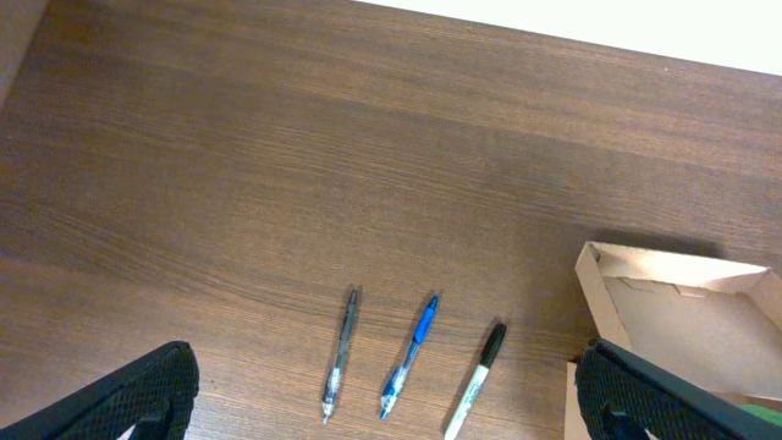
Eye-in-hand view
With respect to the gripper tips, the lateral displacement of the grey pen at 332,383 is 6.5 centimetres left.
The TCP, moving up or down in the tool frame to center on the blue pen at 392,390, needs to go 28.2 centimetres down.
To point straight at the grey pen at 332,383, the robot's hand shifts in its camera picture down.
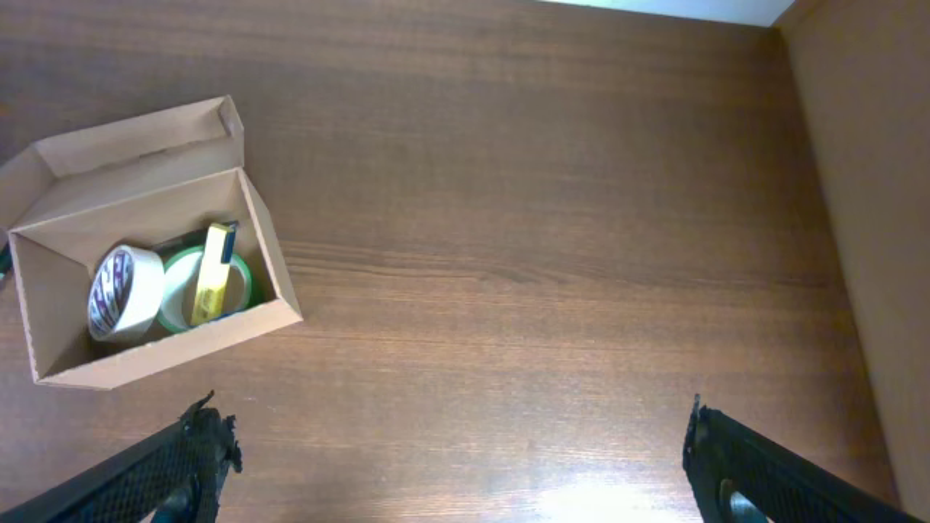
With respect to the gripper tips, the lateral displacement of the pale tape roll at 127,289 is 30.2 centimetres left.
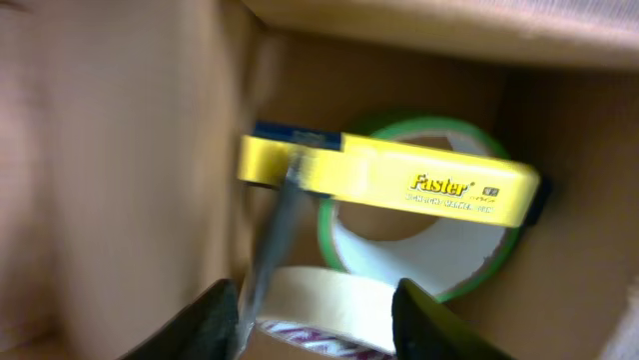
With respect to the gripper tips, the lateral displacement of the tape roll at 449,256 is 6.5 centimetres right.
